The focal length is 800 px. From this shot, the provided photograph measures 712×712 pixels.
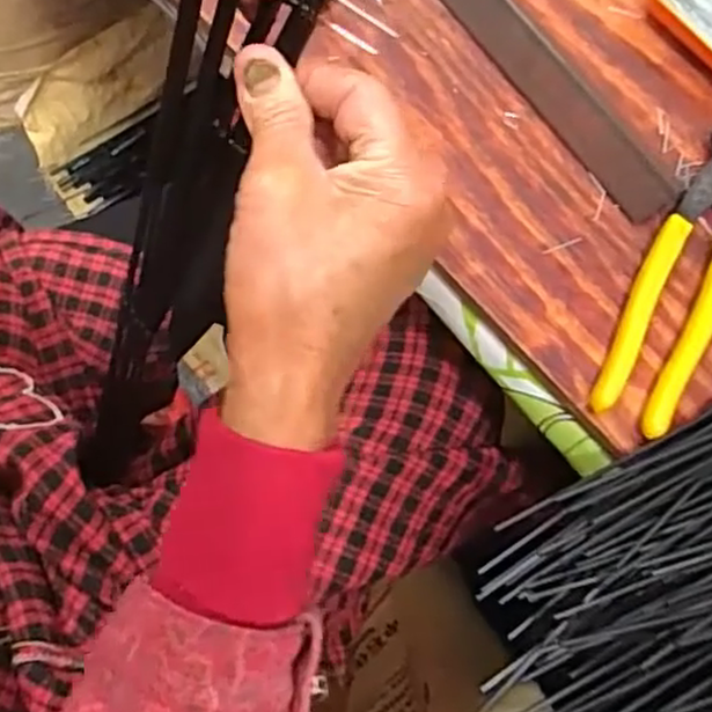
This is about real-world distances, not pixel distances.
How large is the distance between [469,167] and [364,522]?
20.4 cm

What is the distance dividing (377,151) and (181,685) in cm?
18.2

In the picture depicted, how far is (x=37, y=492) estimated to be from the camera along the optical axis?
40.3cm

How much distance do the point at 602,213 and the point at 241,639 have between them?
27.2 centimetres

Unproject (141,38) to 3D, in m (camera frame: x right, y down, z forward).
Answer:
(-0.325, -0.481, 1.166)

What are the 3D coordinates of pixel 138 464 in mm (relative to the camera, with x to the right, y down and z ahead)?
(-156, 78, 576)

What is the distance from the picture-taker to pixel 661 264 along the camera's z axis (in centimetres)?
39.7

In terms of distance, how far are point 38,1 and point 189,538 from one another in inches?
38.29

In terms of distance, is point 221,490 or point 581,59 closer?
point 221,490

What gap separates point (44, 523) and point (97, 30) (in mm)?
912

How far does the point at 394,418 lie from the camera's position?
0.471m

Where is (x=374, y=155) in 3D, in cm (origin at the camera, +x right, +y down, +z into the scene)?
(0.6, -6.7, 26.2)

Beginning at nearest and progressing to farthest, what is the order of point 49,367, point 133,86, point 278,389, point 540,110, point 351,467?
point 278,389, point 540,110, point 351,467, point 49,367, point 133,86

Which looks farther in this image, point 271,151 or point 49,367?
point 49,367

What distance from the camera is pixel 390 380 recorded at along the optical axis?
480mm

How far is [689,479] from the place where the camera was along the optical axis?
0.663 m

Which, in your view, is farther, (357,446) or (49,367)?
(49,367)

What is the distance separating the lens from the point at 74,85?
3.779 feet

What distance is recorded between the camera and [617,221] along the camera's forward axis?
40.7 centimetres

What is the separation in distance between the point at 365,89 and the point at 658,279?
19.7 centimetres

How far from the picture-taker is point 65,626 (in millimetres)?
420

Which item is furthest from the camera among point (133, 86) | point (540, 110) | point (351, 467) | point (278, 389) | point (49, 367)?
point (133, 86)

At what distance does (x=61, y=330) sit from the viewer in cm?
51.7
